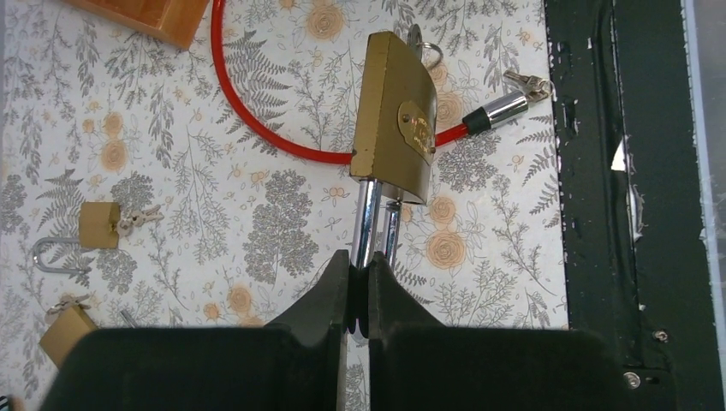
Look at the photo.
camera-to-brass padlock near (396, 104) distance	125 mm.
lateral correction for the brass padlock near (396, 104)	Right.
